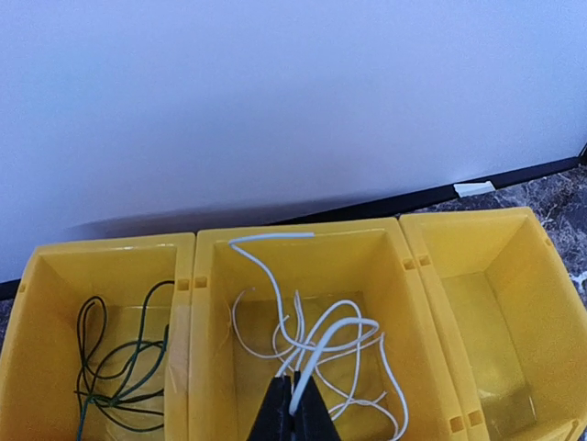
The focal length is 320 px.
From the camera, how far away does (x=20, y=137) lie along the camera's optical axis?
163mm

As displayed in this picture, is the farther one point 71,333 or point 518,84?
point 518,84

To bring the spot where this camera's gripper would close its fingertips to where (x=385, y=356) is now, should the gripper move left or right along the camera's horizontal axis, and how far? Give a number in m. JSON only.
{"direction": "right", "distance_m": 0.061}

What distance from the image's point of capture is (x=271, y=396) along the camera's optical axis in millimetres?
78

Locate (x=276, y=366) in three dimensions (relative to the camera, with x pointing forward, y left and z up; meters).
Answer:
(0.198, 0.006, -0.097)

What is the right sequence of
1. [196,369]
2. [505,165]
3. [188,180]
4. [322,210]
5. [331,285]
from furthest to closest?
[505,165]
[322,210]
[188,180]
[331,285]
[196,369]

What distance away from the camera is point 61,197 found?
0.696ft

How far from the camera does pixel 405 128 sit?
0.264m

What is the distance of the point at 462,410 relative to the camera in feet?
0.356

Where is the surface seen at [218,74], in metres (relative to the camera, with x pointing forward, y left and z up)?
(0.186, 0.043, 0.095)

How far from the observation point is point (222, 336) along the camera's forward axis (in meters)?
0.171

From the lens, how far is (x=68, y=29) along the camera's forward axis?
0.130 meters

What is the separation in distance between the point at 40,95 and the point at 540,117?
51.8 cm

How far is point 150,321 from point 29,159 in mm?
155

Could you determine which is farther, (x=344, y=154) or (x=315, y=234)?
(x=344, y=154)

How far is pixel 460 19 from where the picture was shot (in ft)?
0.620

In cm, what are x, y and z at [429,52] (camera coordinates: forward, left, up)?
(20.9, -11.5, 13.5)

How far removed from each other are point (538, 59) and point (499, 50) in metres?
0.077

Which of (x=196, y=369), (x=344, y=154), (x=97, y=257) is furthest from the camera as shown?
(x=344, y=154)

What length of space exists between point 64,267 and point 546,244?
333mm

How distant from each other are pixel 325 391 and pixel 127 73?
240mm

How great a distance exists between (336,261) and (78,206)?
210 mm

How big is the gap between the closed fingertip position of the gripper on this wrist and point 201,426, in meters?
0.052

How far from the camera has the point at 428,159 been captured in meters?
0.304

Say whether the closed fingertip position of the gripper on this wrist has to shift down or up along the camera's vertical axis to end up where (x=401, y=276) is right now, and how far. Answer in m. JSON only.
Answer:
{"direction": "up", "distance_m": 0.025}

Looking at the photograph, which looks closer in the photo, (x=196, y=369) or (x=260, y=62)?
(x=196, y=369)

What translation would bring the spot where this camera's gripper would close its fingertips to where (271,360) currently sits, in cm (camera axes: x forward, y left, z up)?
(10.8, 1.2, -4.0)
